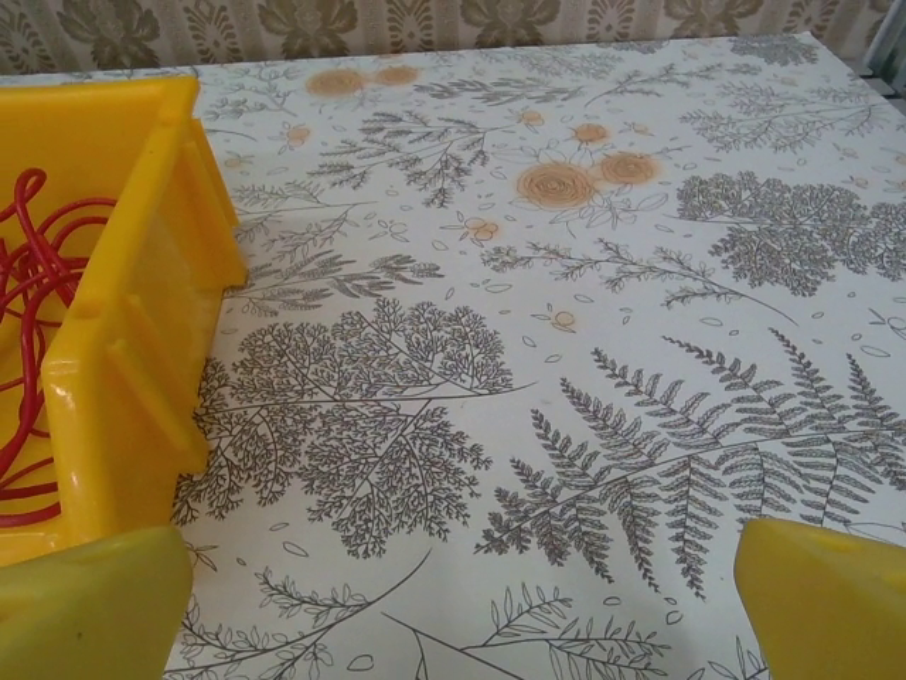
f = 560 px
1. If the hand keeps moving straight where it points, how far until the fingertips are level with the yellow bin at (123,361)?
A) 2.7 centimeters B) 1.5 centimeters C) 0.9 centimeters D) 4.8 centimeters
D
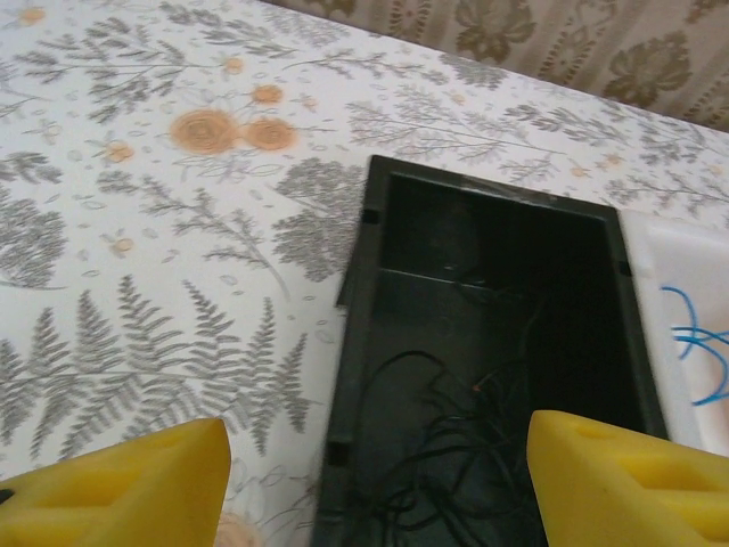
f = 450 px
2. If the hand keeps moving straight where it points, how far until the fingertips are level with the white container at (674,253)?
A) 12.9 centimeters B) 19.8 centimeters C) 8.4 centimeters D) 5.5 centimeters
A
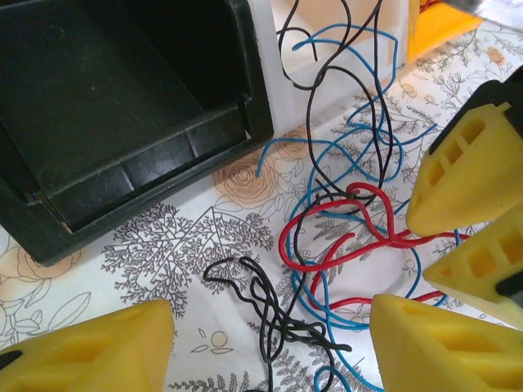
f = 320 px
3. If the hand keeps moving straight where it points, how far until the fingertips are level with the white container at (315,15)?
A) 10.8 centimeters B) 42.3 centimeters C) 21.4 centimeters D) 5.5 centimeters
C
